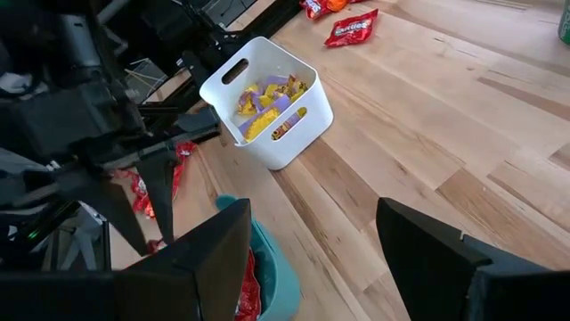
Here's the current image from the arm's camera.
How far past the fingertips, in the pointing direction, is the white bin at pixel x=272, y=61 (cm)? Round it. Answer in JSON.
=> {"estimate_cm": 41}
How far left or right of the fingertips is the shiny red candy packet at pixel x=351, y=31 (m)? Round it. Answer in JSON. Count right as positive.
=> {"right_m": 0.09}
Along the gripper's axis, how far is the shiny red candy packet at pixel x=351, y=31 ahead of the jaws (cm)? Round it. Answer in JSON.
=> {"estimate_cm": 43}
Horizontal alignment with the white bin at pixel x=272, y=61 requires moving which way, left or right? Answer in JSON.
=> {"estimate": "left"}
